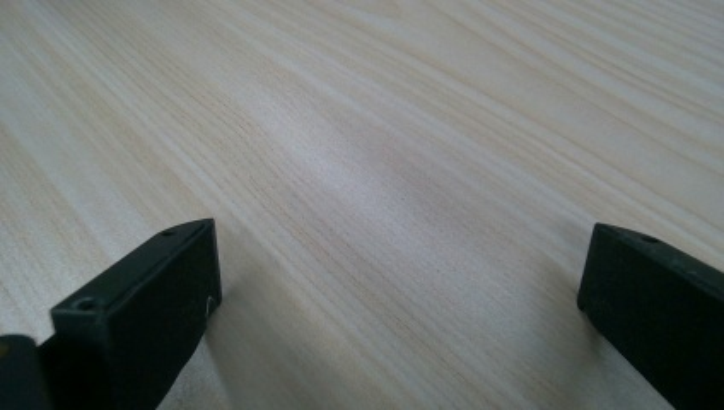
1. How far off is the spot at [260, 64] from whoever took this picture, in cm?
around 13.4 cm
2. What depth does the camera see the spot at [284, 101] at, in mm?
around 126 mm
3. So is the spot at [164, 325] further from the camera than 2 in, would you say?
yes
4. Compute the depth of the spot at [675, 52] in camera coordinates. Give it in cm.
around 13.5 cm
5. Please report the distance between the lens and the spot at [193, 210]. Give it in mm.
around 108 mm
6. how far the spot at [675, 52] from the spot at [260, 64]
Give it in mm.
around 152 mm
